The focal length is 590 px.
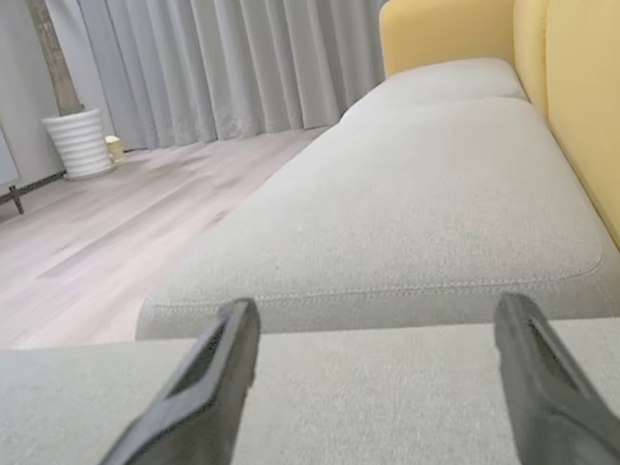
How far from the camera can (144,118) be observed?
4.217m

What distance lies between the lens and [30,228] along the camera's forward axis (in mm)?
2655

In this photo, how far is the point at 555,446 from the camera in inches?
2.95

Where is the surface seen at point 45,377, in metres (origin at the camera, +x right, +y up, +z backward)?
(-0.204, -0.114, -0.472)

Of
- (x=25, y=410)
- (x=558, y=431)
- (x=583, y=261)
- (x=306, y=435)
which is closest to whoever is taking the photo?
(x=558, y=431)

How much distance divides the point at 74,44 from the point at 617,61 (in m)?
3.860

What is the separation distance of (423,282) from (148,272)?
136.3 centimetres

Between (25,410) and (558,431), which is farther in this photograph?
(25,410)

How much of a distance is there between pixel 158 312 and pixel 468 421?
1.488 feet

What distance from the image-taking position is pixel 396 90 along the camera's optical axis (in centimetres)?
200.1

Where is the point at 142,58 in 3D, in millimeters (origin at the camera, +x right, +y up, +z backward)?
(-1092, 1140, -4073)

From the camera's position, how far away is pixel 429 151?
3.142ft

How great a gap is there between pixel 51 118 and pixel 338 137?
271.9 centimetres

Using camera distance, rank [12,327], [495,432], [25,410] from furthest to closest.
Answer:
1. [12,327]
2. [25,410]
3. [495,432]

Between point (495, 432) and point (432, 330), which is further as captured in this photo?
point (432, 330)

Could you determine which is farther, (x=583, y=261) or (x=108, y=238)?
(x=108, y=238)

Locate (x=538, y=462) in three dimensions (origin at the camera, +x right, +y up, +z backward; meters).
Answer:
(0.032, -0.033, -0.079)

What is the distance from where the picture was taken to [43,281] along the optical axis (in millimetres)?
1933

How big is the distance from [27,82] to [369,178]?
3.218 metres

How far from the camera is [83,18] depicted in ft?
13.266

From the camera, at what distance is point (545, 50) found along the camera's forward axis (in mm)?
1380

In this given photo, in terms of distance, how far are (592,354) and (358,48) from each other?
358.2 cm

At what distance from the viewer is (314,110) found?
3.910 metres
